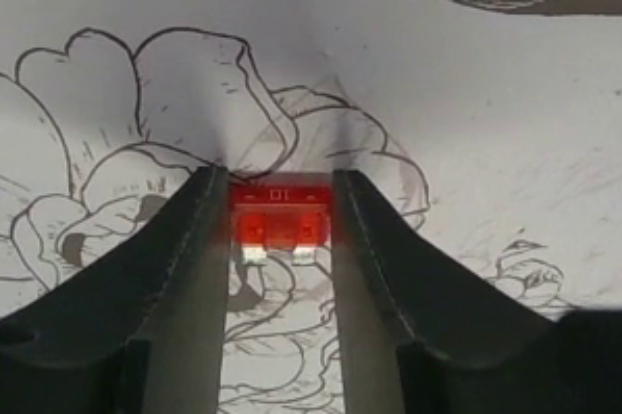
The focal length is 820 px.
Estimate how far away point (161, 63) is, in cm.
14.0
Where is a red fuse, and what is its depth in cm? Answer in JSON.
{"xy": [279, 213], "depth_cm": 15.3}
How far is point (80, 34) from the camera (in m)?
0.137
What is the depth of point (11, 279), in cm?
16.3
